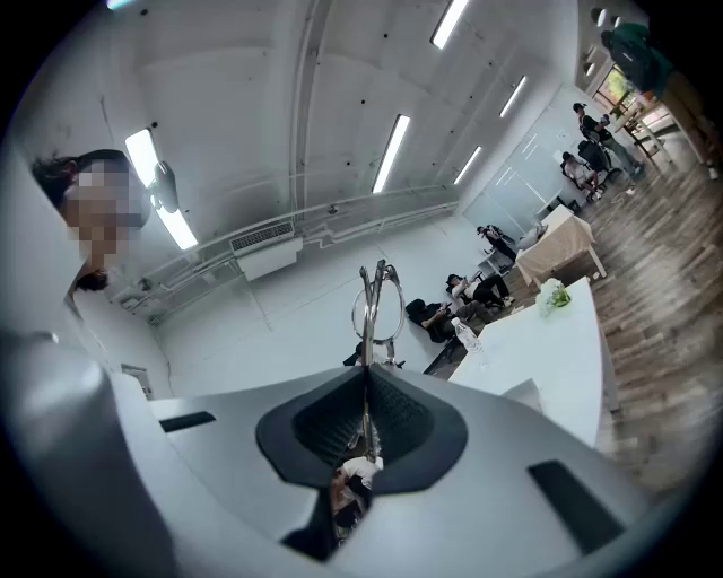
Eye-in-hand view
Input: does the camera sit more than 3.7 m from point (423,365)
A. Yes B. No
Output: B
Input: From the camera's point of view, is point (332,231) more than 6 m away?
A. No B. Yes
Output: A
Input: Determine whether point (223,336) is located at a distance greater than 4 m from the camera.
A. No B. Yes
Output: A
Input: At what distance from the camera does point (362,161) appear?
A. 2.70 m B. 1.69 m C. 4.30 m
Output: A
